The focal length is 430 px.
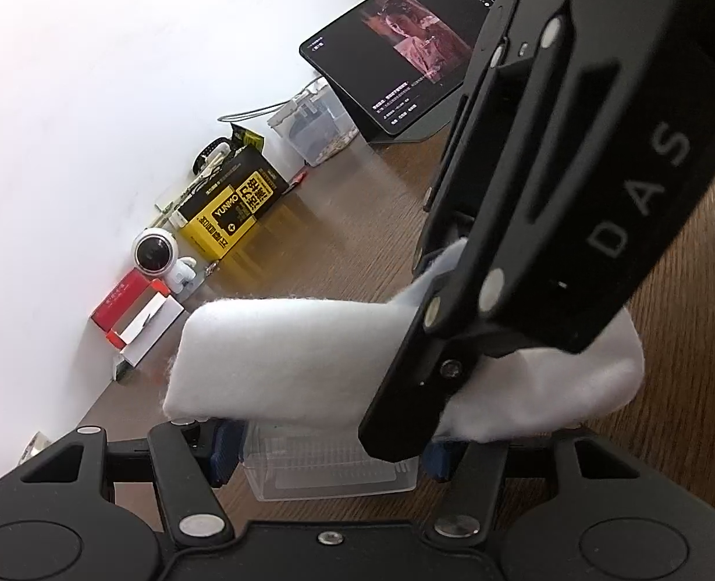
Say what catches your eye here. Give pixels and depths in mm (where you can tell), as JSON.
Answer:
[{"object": "stand", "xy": [411, 132], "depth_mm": 491}, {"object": "cloth", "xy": [274, 359], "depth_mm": 102}, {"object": "yellow box", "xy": [234, 209], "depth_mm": 712}, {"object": "small clear plastic container", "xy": [331, 478]}]

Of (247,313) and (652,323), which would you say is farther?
(652,323)

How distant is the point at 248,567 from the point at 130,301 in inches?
24.27

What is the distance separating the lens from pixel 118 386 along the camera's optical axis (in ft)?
1.859

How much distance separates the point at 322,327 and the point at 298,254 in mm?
341

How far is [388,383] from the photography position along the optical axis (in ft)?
0.308

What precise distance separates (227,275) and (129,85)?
0.442m

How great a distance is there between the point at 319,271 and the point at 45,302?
20.94 inches

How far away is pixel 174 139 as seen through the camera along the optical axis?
72.1cm

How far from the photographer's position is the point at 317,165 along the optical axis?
2.502 ft

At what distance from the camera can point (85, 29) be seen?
1.930ft

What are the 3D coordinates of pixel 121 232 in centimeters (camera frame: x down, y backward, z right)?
(-10.2, -66.4, -40.8)

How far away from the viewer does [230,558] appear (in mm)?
50

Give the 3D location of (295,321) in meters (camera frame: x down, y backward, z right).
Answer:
(0.007, -0.102, -0.015)

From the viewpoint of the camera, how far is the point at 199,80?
0.745m

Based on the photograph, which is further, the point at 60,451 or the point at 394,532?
the point at 60,451

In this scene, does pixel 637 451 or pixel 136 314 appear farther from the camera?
pixel 136 314

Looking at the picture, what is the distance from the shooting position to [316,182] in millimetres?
646
